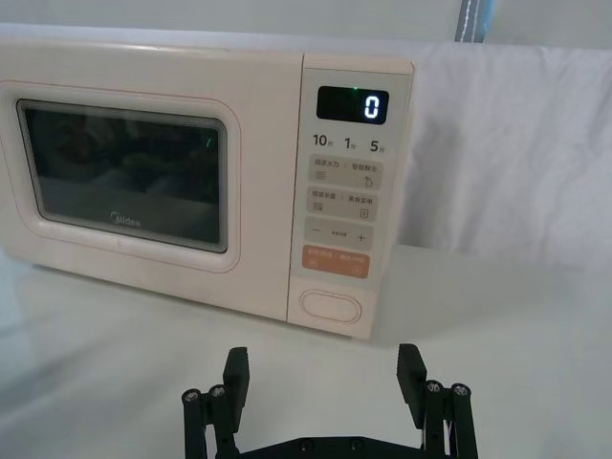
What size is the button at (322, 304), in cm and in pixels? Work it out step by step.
Real size ~ 5.7 cm
Opposite edges: (299, 300), (360, 312)
Size in pixels = sqrt((360 - 299)**2 + (312 - 300)**2) = 62 px
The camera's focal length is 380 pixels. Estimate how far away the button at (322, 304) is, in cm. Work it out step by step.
Depth = focal length * real size / size in pixels = 380 * 5.7 / 62 = 34.9 cm
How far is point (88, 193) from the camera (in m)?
0.376
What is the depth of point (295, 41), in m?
0.615
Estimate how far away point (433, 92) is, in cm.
59.1
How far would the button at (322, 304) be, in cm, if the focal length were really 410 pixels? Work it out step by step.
Depth = focal length * real size / size in pixels = 410 * 5.7 / 62 = 37.7 cm
